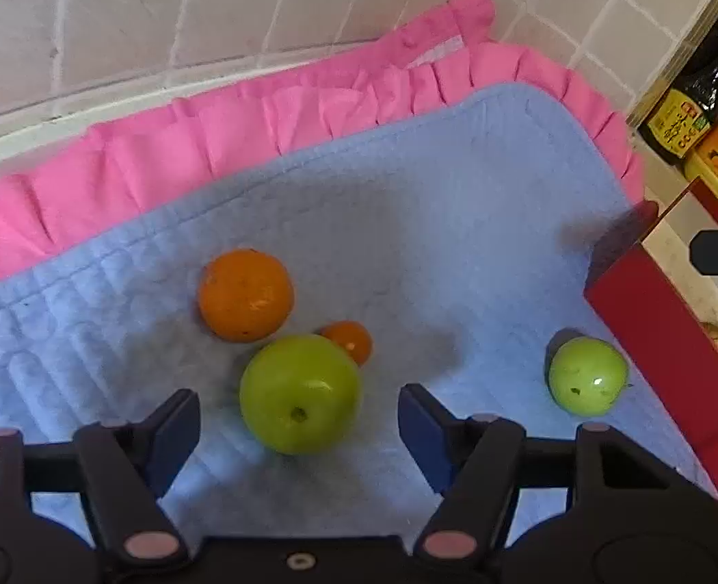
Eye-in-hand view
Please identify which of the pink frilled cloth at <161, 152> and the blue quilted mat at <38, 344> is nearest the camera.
blue quilted mat

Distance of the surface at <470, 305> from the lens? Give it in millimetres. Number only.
300

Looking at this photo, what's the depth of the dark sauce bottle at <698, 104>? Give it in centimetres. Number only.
56.1

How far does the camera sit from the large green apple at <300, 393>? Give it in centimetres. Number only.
18.3

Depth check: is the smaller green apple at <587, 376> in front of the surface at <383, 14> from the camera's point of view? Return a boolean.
true

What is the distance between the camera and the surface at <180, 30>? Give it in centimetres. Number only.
25.1

